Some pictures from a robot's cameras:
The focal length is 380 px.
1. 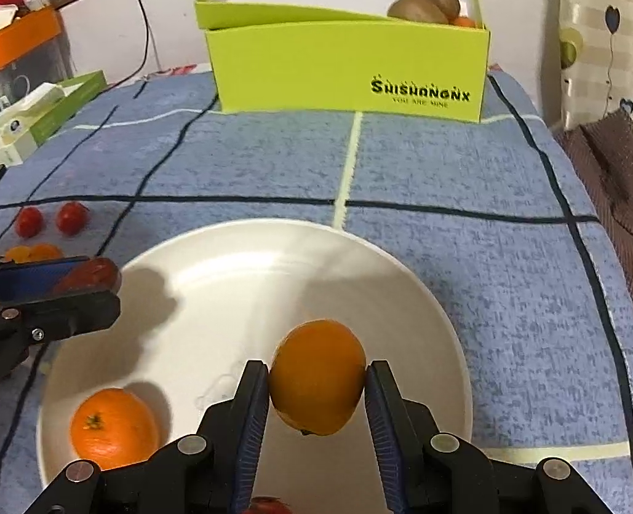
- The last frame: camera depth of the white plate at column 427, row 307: 159 millimetres.
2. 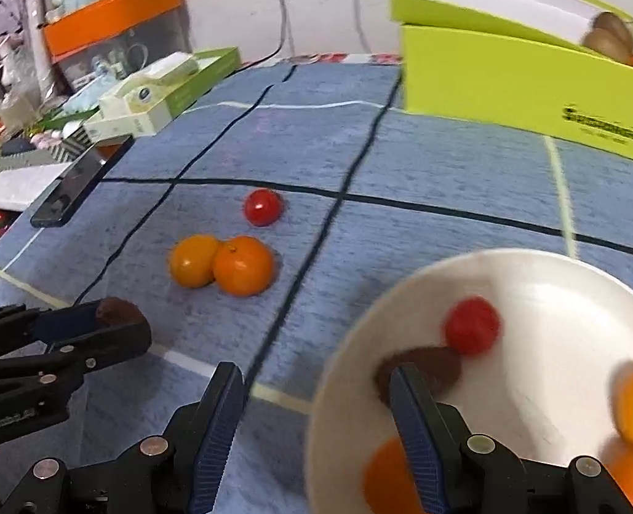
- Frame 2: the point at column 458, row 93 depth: 323 millimetres.
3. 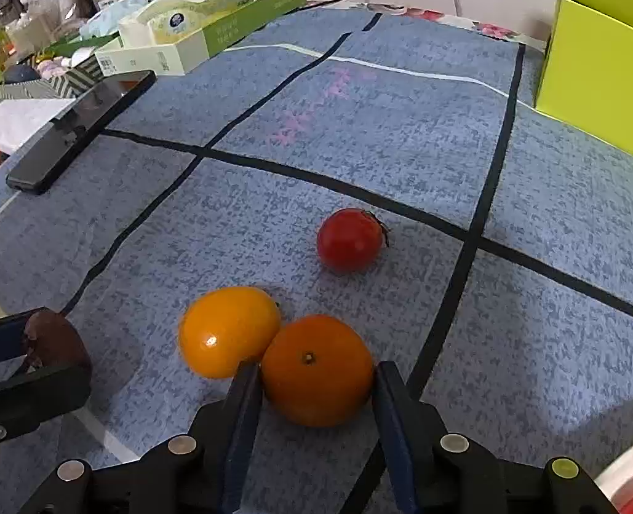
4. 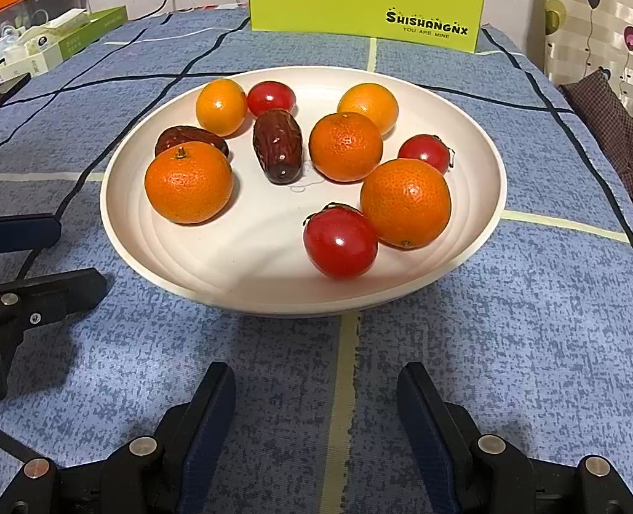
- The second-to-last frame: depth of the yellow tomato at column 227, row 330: 121 millimetres.
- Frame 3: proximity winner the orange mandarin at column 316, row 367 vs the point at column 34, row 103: The orange mandarin at column 316, row 367.
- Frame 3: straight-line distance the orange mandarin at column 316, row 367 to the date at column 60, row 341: 92 millimetres.
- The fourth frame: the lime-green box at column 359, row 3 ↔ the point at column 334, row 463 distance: 432 millimetres.
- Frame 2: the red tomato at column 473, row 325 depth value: 160 millimetres.
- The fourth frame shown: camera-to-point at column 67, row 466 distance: 96 millimetres.
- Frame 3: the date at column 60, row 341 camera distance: 111 millimetres.
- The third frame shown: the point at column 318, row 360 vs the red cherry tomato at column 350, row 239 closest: The point at column 318, row 360.
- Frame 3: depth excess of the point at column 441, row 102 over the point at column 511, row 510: 176 millimetres.
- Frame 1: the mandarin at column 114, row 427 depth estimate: 123 millimetres.
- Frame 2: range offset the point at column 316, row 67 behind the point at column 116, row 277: 229 millimetres.
